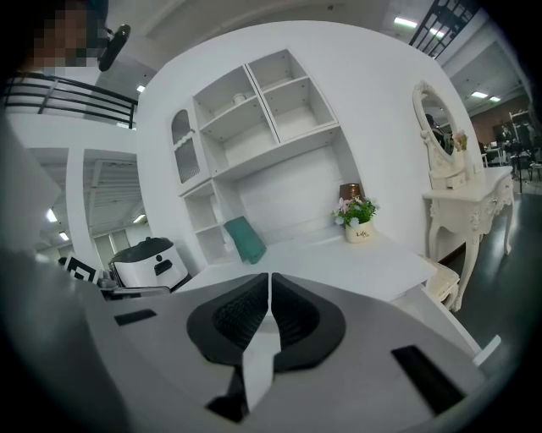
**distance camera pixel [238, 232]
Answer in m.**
0.635

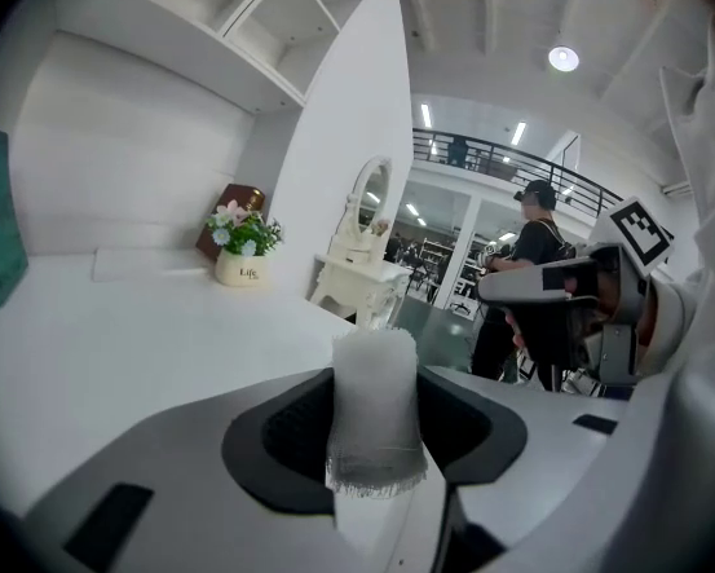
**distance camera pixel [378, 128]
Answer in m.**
1.131

